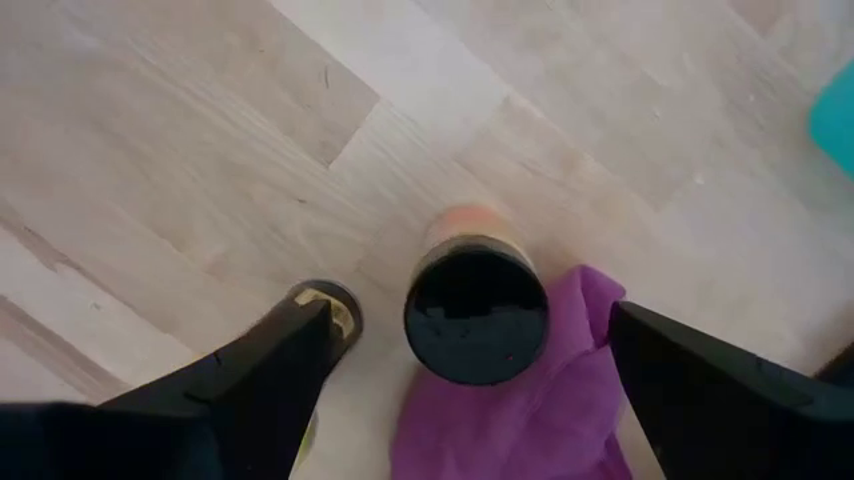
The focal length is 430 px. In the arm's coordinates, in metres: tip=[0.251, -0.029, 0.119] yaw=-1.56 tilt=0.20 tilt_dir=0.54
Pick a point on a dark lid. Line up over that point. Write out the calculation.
Dark lid: pixel (475, 315)
Going straight down, the gripper lands at: (473, 295)
Offset right in the image ~ 0.001 m
Offset up in the image ~ -0.006 m
Image right, in the arm's axes = (cos(yaw), sin(yaw)) = (cos(-1.56), sin(-1.56)) = (0.011, -1.000)
Image up, in the arm's axes = (-sin(yaw), cos(yaw)) = (1.000, 0.011)
Move = offset right * image right + offset up * image up = 0.001 * (0.011, -1.000) + (-0.006) * (1.000, 0.011) = (-0.006, -0.001) m
New position = tip + move = (0.251, -0.029) + (-0.006, -0.001) = (0.245, -0.030) m
Distance to move = sqrt((-0.006)**2 + (-0.001)**2) = 0.006 m
Already lined up (within 0.02 m)? 0.006 < 0.02, so yes
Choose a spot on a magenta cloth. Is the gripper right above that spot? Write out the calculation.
Magenta cloth: pixel (523, 428)
Going straight down, the gripper lands at: (473, 295)
Offset right in the image ~ 0.025 m
Offset up in the image ~ -0.083 m
Image right, in the arm's axes = (cos(yaw), sin(yaw)) = (cos(-1.56), sin(-1.56)) = (0.011, -1.000)
Image up, in the arm's axes = (-sin(yaw), cos(yaw)) = (1.000, 0.011)
Move = offset right * image right + offset up * image up = 0.025 * (0.011, -1.000) + (-0.083) * (1.000, 0.011) = (-0.083, -0.026) m
New position = tip + move = (0.251, -0.029) + (-0.083, -0.026) = (0.168, -0.055) m
Distance to move = sqrt((-0.083)**2 + (-0.026)**2) = 0.087 m
Lined up (within 0.02 m)? 0.087 >= 0.02, so no
